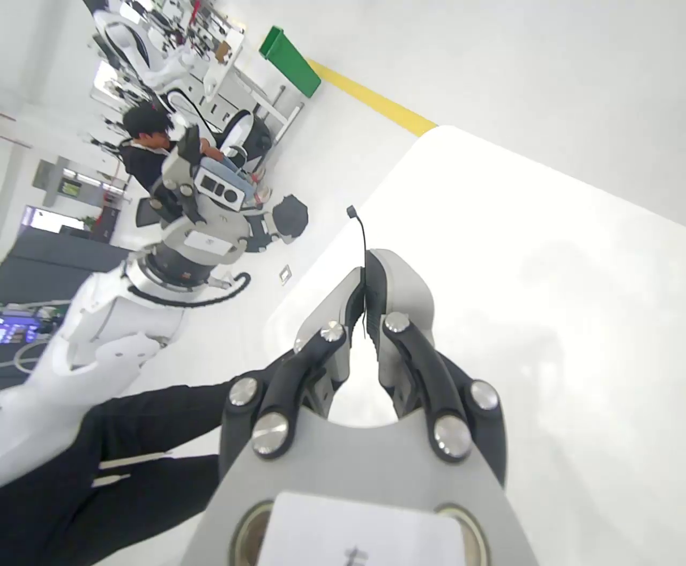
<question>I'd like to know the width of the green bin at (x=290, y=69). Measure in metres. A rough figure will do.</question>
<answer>Close to 0.22 m.</answer>
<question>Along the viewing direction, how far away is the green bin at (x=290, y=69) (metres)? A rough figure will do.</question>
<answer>Looks like 2.05 m.</answer>
